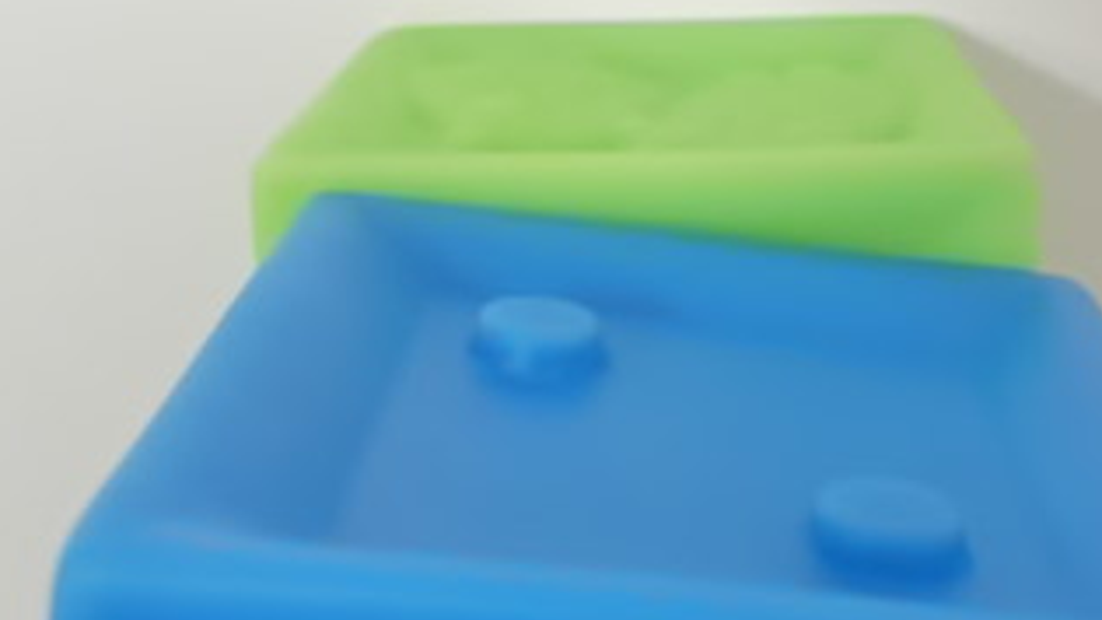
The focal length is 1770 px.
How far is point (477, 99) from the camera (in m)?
0.14
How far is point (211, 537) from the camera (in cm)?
7.3
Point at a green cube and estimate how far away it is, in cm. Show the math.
Pixel: (788, 131)
Edges: (285, 132), (1023, 142)
Apparent span = sqrt((1023 - 285)**2 + (142 - 132)**2) = 738 px
Real span ~ 5.3 cm
Depth = focal length * real span / apparent span = 1770 * 5.3 / 738 = 12.7 cm
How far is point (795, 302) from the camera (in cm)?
11.0
